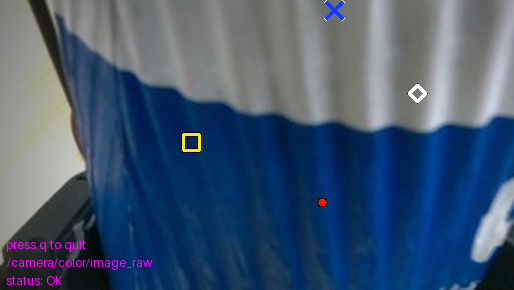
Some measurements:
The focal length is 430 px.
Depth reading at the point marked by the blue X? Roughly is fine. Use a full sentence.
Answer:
The picture puts the point marked by the blue X at a depth of 41 mm.
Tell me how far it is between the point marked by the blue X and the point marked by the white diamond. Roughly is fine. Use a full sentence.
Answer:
Measured point to point, the point marked by the blue X and the point marked by the white diamond are 12 mm apart.
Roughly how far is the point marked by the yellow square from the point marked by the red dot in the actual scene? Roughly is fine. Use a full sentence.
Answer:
The 3D distance between the point marked by the yellow square and the point marked by the red dot comes to 17 mm.
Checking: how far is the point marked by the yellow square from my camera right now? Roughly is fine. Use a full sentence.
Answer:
The point marked by the yellow square appears at a camera distance of 49 mm.
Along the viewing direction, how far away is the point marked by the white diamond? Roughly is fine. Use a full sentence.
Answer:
Along the camera's viewing axis, the point marked by the white diamond is 45 mm out.
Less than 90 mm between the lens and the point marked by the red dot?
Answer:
Yes
